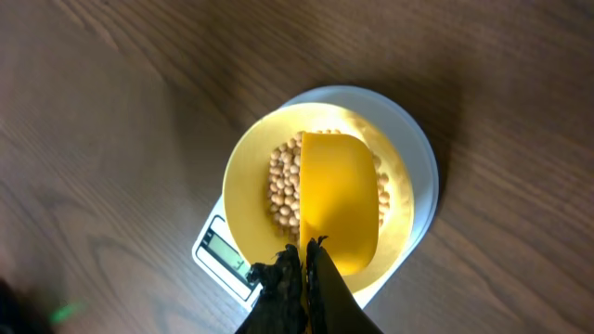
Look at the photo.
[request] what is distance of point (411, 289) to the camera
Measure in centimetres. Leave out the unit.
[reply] 24.6
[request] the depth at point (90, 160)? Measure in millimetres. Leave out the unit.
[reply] 353
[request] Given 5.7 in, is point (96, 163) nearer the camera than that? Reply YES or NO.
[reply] NO
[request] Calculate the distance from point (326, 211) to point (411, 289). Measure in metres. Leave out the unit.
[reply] 0.177
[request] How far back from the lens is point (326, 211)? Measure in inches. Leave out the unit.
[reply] 4.5
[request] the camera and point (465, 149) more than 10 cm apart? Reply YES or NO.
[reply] YES
